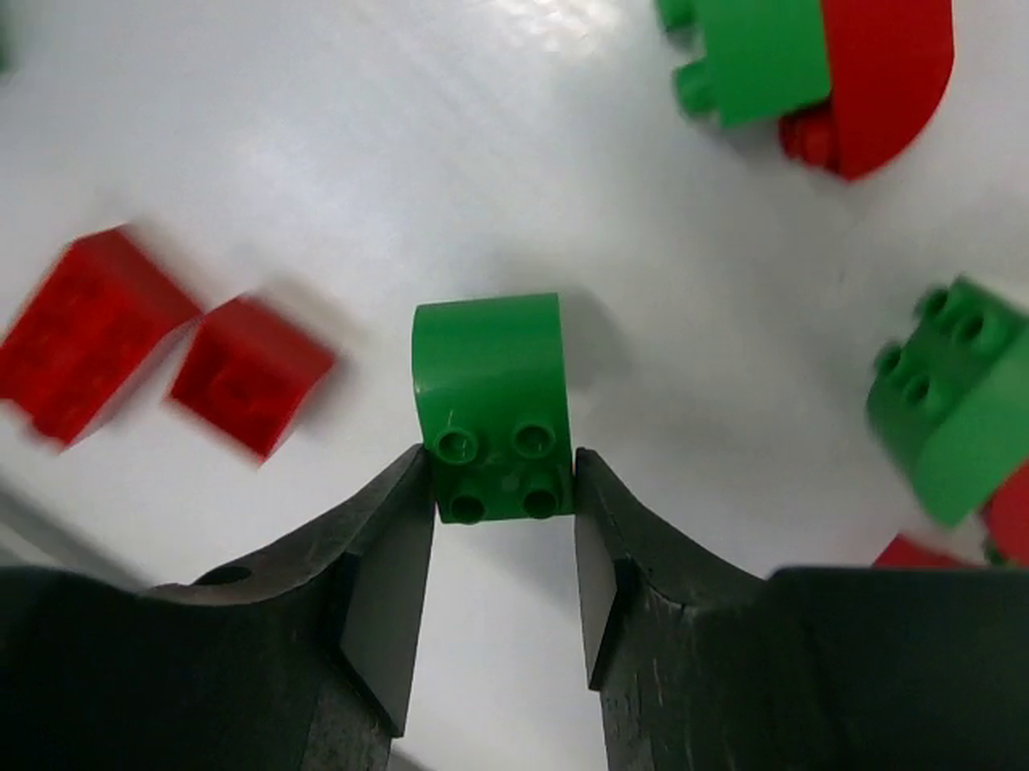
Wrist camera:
For a 2 cm opening, is the green lego seen at (487,357) narrow enough?
A: Yes
B: No
=> B: No
What's your best estimate of how long the green lego seen at (487,357) is?
A: 4.8 cm
B: 2.5 cm
=> A: 4.8 cm
Tell me the distance from the viewpoint to the green lego seen at (487,357).
A: 25.4 cm
B: 50.3 cm
C: 12.9 cm
=> C: 12.9 cm
